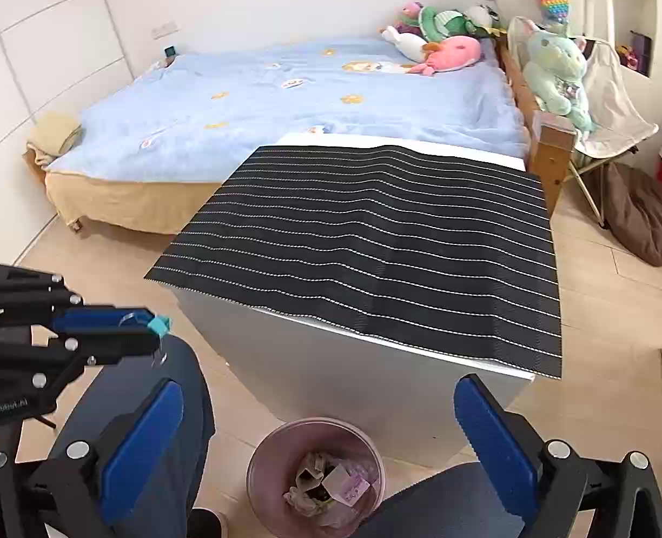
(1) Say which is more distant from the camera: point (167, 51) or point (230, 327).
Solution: point (167, 51)
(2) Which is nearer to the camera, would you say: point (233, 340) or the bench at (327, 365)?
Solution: the bench at (327, 365)
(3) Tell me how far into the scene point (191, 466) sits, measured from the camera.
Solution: 32.7cm
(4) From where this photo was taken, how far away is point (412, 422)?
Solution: 38.5cm
